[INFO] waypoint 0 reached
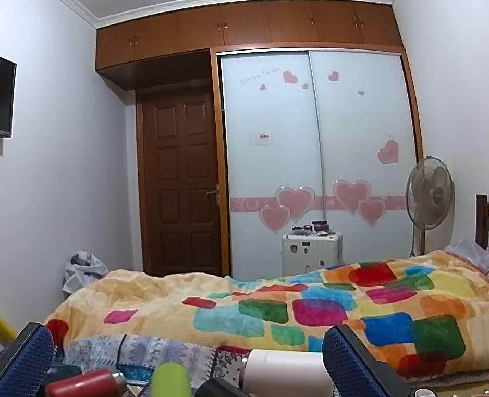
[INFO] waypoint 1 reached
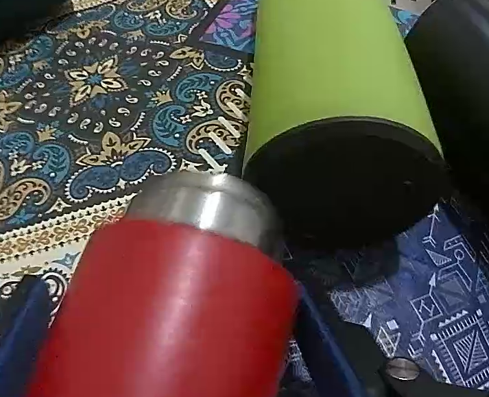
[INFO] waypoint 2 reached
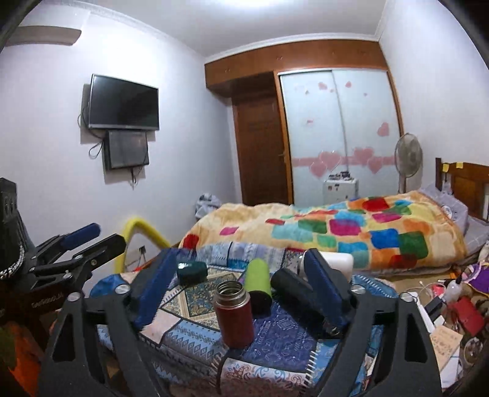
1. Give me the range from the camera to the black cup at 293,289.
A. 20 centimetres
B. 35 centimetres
B
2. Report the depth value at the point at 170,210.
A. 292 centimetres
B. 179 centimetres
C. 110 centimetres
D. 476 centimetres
B
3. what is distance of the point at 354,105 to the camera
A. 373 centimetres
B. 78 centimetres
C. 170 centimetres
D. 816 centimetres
C
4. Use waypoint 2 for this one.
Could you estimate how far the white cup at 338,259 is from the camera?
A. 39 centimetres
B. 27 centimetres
A
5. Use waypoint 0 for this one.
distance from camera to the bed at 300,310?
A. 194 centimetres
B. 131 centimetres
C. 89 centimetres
C
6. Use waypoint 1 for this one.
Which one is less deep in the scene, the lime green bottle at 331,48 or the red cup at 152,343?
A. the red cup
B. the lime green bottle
A
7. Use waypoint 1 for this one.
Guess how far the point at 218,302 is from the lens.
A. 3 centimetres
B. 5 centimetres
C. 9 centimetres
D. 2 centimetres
C
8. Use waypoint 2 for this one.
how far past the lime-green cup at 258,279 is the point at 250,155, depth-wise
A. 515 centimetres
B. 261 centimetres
B
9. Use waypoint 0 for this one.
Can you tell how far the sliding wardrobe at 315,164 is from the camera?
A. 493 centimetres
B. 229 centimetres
B
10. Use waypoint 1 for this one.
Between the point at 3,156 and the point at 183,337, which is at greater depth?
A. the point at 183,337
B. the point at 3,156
B
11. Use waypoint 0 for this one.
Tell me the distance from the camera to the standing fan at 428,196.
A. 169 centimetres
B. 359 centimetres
A
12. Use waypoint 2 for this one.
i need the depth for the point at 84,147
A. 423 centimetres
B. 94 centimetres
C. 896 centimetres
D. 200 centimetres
B
